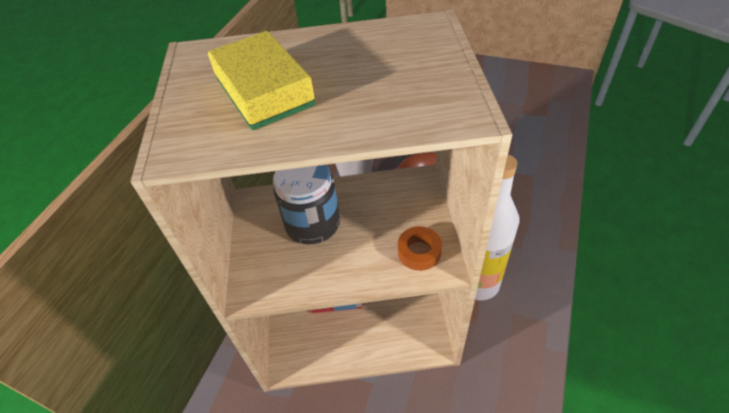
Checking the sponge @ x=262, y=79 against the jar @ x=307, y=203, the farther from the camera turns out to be the jar.
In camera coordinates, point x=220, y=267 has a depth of 584 mm.
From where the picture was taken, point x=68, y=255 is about 851 mm away.
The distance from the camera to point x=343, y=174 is 999 mm.
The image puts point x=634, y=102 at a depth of 2092 mm.
